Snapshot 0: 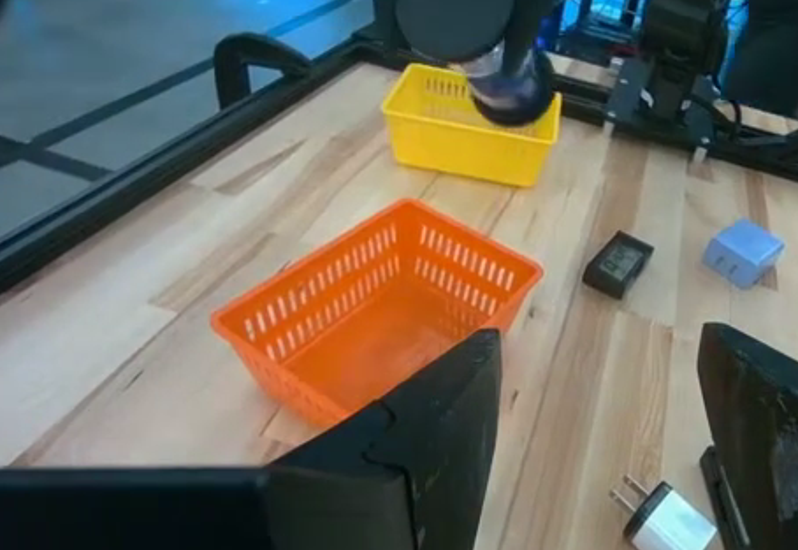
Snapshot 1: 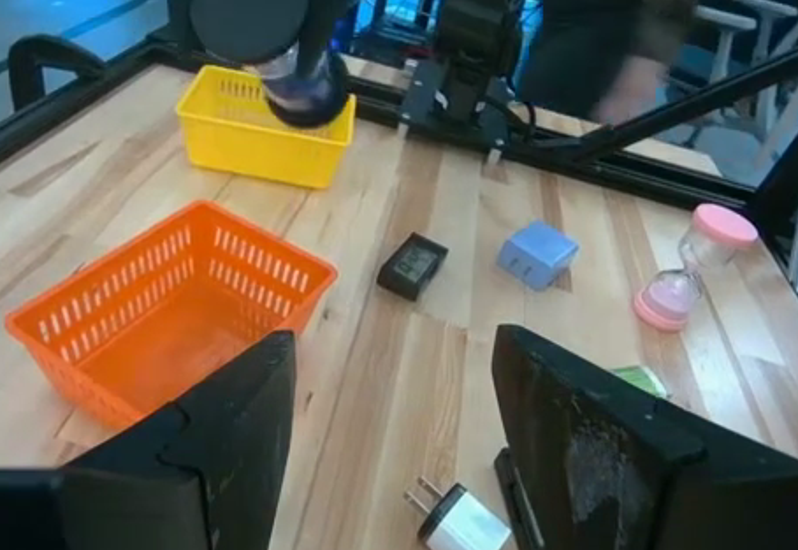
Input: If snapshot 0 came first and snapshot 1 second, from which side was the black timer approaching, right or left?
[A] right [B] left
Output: [A]
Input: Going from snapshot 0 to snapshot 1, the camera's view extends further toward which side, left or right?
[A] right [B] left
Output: [A]
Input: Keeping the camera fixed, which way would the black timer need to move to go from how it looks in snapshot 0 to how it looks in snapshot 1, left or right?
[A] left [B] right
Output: [A]
